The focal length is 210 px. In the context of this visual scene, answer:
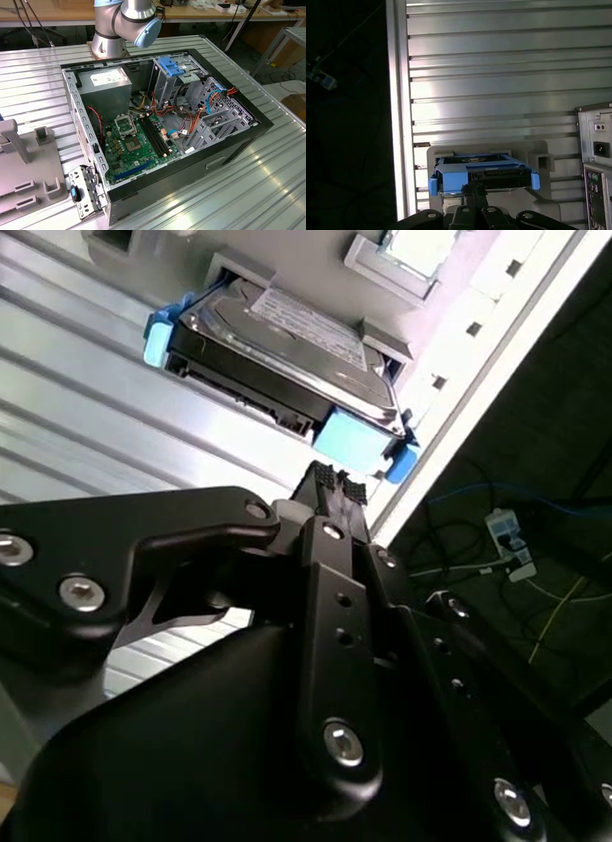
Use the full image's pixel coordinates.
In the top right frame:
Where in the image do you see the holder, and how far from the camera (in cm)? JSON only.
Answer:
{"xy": [431, 159], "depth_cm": 36.2}

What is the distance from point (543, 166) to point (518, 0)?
308mm

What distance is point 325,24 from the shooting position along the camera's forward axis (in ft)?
3.965

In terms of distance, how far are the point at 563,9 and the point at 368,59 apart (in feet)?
3.624

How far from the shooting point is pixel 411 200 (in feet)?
1.193

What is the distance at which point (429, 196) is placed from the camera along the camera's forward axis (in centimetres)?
35.9

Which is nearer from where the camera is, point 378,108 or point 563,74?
point 563,74

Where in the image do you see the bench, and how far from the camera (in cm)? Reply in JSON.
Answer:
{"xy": [498, 59], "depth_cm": 38.6}

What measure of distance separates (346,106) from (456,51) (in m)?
1.034

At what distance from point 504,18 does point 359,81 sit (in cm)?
104.8

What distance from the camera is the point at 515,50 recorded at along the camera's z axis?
388mm

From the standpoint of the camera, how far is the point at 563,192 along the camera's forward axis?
373mm

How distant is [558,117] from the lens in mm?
382

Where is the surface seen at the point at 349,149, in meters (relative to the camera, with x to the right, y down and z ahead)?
(-0.629, 0.200, 1.170)

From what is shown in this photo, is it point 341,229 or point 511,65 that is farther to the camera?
point 341,229

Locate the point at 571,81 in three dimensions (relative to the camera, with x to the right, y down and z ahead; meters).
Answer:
(0.212, -0.063, 0.387)

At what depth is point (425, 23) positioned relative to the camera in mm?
385

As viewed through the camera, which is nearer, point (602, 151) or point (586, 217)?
point (602, 151)

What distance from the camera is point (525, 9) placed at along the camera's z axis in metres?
0.393
